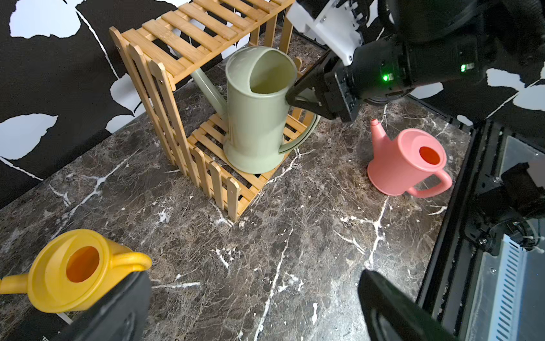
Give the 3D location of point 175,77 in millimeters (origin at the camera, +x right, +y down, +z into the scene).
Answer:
(-113, -101, 237)

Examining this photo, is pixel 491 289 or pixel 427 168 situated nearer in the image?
pixel 427 168

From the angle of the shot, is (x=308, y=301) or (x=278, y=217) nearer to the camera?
(x=308, y=301)

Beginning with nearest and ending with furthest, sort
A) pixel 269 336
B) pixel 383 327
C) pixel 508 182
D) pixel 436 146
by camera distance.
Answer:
pixel 383 327 < pixel 269 336 < pixel 436 146 < pixel 508 182

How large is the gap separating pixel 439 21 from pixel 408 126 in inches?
21.30

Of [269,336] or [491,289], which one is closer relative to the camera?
[269,336]

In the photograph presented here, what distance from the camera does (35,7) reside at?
0.28 metres

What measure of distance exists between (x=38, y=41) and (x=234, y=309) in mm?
522

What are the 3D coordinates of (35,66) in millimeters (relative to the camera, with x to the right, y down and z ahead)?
(-391, -161, 314)

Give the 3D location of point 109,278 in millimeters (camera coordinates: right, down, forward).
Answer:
(-229, 141, 293)

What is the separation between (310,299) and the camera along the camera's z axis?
41.4 centimetres

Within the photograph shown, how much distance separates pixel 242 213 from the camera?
0.46m

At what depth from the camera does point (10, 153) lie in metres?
0.35

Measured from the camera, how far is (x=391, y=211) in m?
0.52

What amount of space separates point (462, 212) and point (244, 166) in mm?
510

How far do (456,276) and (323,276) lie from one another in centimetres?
27.0

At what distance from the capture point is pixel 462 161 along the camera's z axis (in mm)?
619

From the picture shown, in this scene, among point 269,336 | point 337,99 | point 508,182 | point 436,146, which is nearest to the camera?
point 337,99

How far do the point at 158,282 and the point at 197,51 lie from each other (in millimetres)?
365

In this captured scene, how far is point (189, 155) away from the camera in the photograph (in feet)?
1.17

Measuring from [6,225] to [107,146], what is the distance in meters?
0.22

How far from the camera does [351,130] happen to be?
611 mm

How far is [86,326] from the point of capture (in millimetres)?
62
